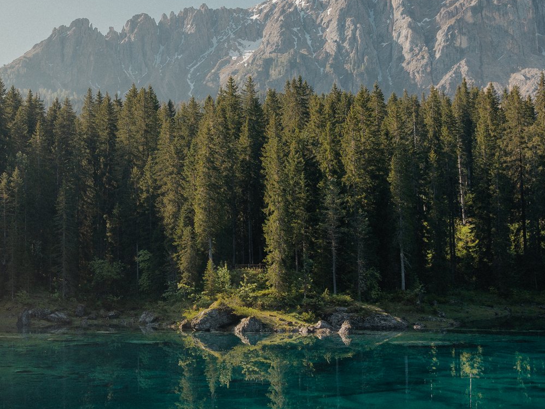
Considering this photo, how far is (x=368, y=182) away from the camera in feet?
217

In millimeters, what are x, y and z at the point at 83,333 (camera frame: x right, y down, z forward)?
(-18220, 12396, 57951)

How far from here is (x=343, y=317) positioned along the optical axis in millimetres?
59904

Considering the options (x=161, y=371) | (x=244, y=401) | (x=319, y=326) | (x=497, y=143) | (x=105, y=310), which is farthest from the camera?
(x=497, y=143)

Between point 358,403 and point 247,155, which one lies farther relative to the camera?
point 247,155

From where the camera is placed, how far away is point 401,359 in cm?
4389

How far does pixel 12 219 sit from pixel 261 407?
50623mm

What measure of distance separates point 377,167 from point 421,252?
35.5 feet

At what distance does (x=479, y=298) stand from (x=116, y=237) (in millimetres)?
43235

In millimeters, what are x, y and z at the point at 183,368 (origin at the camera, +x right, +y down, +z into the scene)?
(-5943, 10775, 40517)

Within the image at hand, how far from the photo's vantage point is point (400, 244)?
218 ft

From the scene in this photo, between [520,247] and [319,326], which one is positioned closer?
[319,326]

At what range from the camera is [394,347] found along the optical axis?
49.5 m

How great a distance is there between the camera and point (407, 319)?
202 ft

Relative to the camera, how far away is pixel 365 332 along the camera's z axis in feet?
192

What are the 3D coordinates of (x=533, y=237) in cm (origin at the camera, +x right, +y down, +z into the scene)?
(3127, 392, 7721)

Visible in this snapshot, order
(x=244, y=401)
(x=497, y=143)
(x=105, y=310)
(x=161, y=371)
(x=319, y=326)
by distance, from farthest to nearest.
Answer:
(x=497, y=143) > (x=105, y=310) > (x=319, y=326) > (x=161, y=371) > (x=244, y=401)

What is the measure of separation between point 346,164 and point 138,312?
93.4ft

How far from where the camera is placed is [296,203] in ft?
207

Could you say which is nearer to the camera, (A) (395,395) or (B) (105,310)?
(A) (395,395)

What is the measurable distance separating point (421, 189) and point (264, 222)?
18280 millimetres

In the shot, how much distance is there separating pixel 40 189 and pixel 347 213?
3800 centimetres

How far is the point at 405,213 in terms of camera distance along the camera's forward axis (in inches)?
2624
